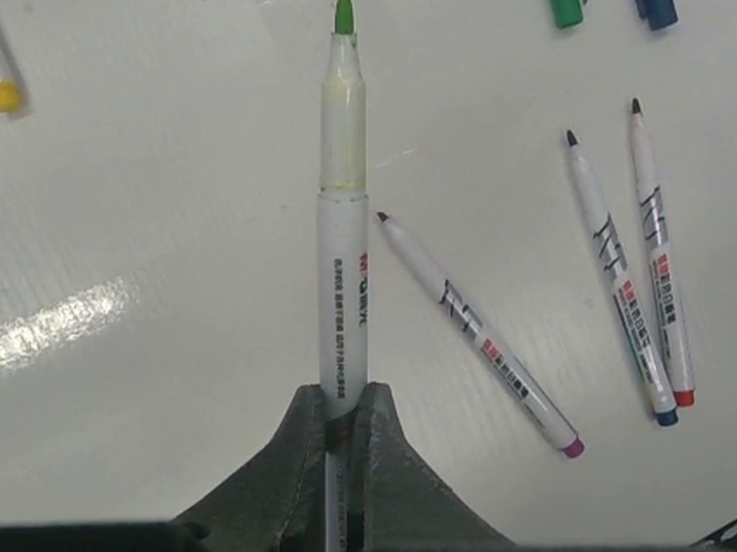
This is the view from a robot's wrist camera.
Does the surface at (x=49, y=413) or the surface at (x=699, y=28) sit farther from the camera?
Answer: surface at (x=699, y=28)
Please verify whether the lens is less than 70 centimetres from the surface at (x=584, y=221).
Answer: Yes
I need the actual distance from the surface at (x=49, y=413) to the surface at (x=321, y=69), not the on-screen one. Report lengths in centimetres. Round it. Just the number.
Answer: 17
